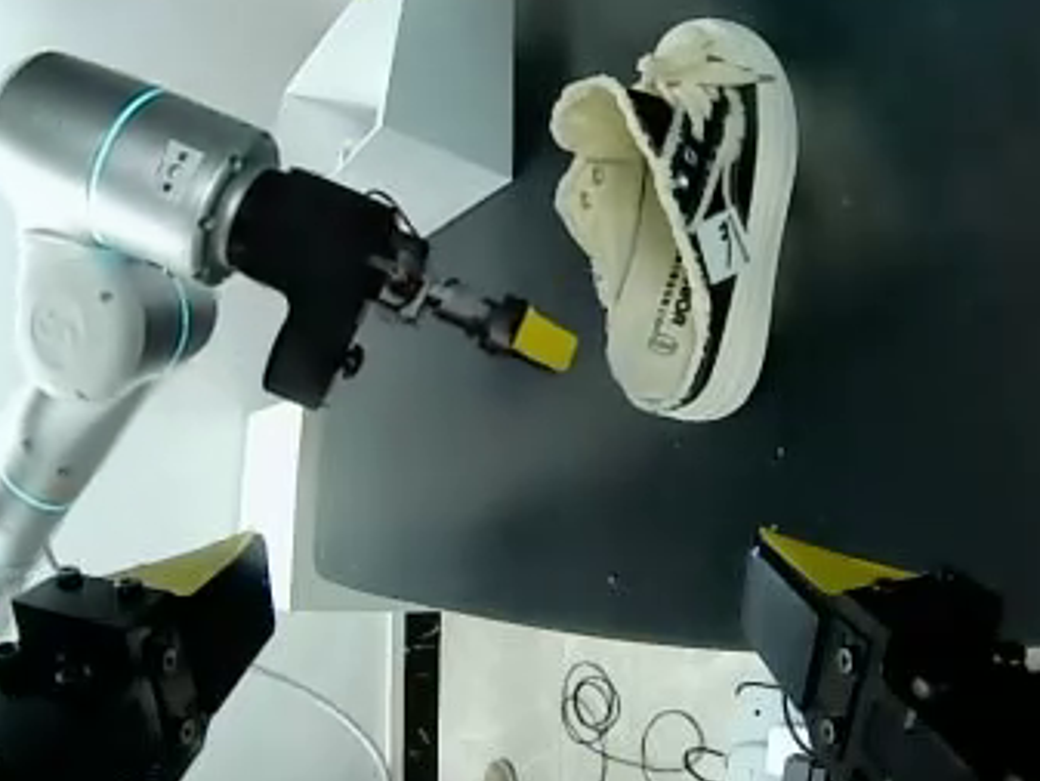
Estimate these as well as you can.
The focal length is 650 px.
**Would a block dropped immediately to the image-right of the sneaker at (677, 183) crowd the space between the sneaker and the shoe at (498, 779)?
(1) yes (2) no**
2

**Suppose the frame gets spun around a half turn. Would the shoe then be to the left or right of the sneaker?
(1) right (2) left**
1

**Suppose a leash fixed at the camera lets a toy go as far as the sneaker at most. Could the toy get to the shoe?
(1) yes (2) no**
2

